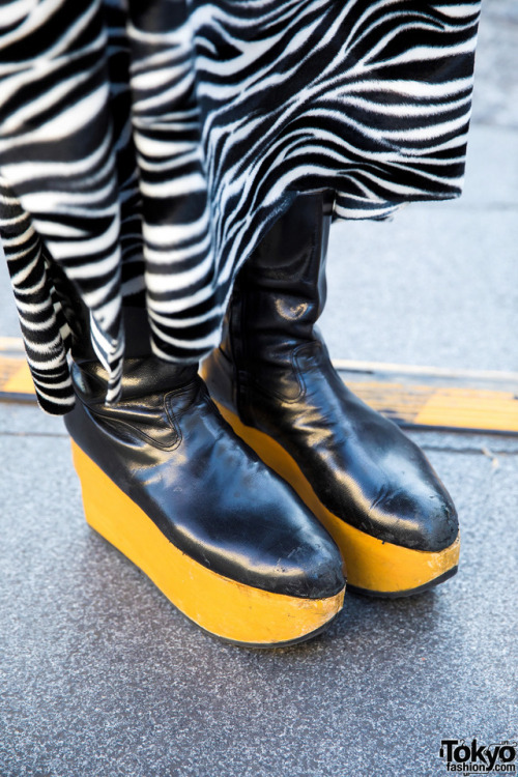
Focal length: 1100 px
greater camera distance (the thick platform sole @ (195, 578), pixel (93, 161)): thick platform sole @ (195, 578)
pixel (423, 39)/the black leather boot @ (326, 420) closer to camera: pixel (423, 39)
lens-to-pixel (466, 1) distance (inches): 29.0
